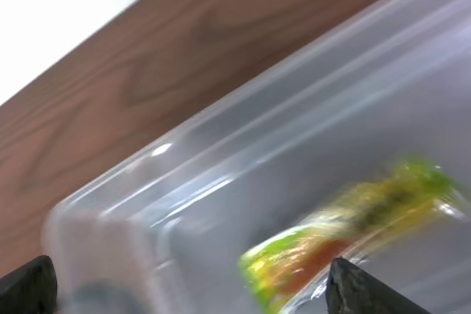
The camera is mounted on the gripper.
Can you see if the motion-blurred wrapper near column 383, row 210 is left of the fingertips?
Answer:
No
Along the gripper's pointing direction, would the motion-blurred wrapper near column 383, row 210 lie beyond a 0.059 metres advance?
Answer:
Yes
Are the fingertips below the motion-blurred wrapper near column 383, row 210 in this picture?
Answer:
Yes
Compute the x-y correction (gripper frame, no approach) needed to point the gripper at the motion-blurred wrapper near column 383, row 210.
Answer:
Right by 0.122 metres; down by 0.042 metres
